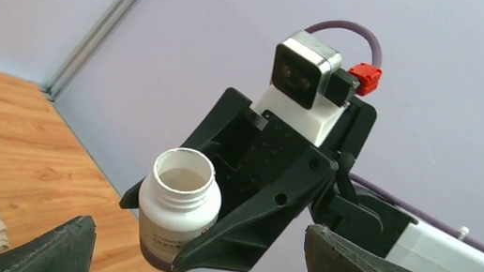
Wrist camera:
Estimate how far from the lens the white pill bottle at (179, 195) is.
Around 19.8 centimetres
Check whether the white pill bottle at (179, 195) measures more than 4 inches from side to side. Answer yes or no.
No
